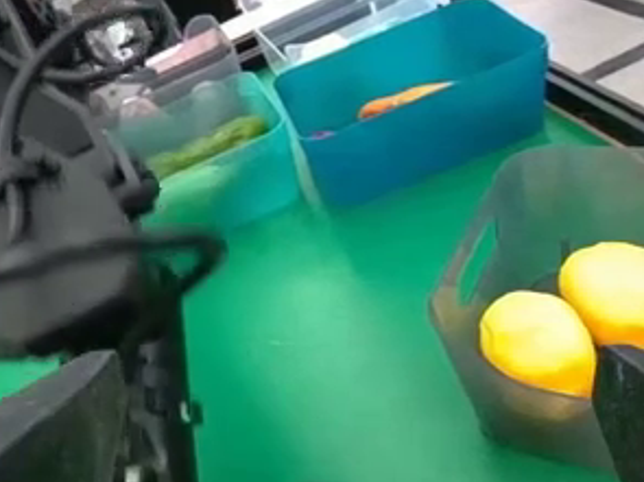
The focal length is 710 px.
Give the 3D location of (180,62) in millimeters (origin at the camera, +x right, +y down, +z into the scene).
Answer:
(-153, -192, 771)

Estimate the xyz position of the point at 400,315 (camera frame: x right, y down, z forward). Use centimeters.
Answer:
(4.8, 4.6, 44.2)

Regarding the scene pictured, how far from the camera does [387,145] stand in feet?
1.725

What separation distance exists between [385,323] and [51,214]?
247 millimetres

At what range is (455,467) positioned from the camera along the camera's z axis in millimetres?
350

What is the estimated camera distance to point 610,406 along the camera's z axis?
0.339ft

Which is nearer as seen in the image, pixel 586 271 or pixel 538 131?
pixel 586 271

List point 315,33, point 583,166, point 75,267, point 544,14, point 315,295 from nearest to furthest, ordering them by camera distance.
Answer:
1. point 75,267
2. point 583,166
3. point 315,295
4. point 315,33
5. point 544,14

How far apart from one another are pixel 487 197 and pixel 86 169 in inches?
8.31

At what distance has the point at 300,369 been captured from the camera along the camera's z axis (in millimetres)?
428

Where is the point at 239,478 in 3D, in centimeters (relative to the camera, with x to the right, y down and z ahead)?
(-4.5, 12.8, 38.0)

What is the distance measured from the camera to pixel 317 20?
2.708 ft

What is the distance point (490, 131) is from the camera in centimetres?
54.4

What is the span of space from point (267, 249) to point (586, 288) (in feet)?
0.814

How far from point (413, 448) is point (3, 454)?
0.316 meters

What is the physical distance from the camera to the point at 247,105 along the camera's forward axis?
664mm

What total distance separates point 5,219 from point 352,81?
0.427 m

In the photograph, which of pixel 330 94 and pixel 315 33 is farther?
pixel 315 33

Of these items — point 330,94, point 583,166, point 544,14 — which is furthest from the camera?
point 544,14

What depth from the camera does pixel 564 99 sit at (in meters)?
0.571

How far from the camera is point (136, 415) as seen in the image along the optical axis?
27.5cm

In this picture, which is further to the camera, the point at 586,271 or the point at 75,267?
the point at 586,271

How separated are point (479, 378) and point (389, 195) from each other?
23.9 cm
